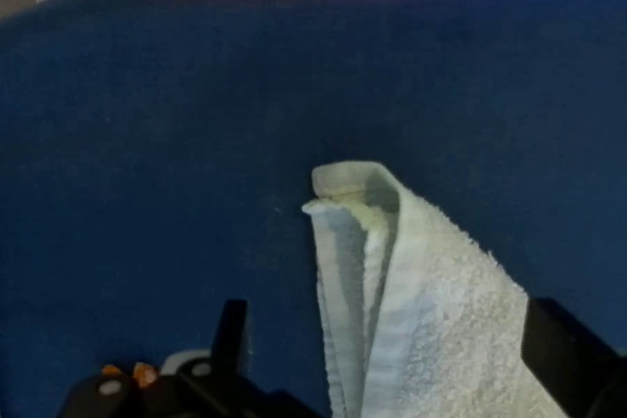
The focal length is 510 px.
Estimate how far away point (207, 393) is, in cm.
10.6
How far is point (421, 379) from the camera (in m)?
0.227
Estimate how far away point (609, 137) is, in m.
0.208
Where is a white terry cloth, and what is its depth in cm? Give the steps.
Location: (451, 333)
Edges: (321, 323), (526, 293)
Size in the image = √((526 - 321)² + (323 - 293)²) = 207 px
Actual size ≈ 9.0 cm
Depth = focal length · actual size / size in the image = 510 · 9.0 / 207 = 22.2 cm
